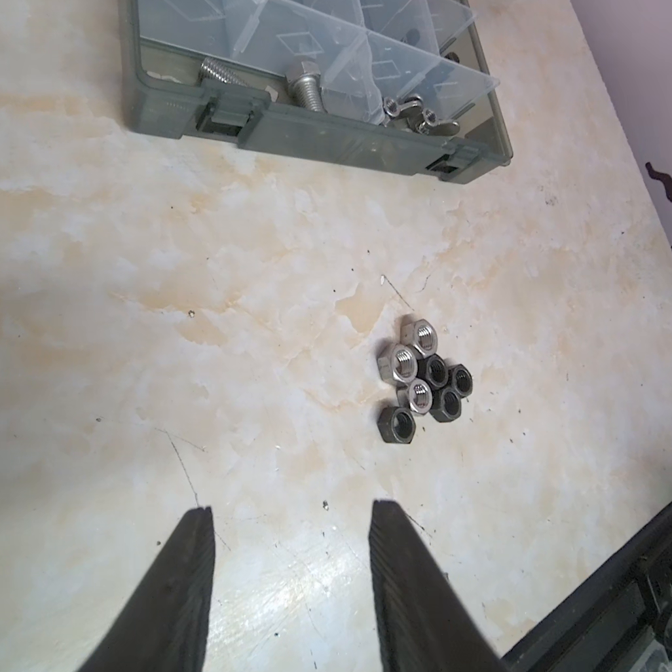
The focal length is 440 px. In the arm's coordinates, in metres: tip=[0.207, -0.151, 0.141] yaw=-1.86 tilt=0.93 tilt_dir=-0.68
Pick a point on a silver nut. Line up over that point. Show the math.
Silver nut: pixel (397, 361)
Going straight down, the gripper lands at: (152, 500)
Error right in the image ≈ 0.153 m
Error up in the image ≈ 0.075 m
Image right, in the arm's axes = (cos(yaw), sin(yaw)) = (cos(-1.86), sin(-1.86)) = (-0.285, -0.958)
Image up, in the arm's axes = (-sin(yaw), cos(yaw)) = (0.958, -0.285)
Move = error right × image right + error up × image up = 0.153 × (-0.285, -0.958) + 0.075 × (0.958, -0.285) = (0.028, -0.168) m
New position = tip + move = (0.207, -0.151) + (0.028, -0.168) = (0.235, -0.319) m
Length of the move = √(0.028² + (-0.168)²) = 0.170 m
Lined up already (within 0.02 m)? 0.170 ≥ 0.02, so no
